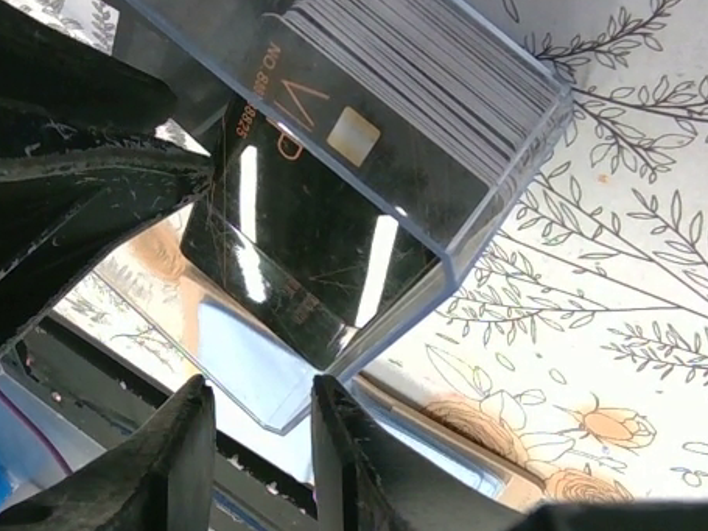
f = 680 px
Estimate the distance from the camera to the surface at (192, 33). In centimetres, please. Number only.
12.4
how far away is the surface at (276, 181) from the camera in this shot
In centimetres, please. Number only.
14.9
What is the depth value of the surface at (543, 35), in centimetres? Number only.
14.6
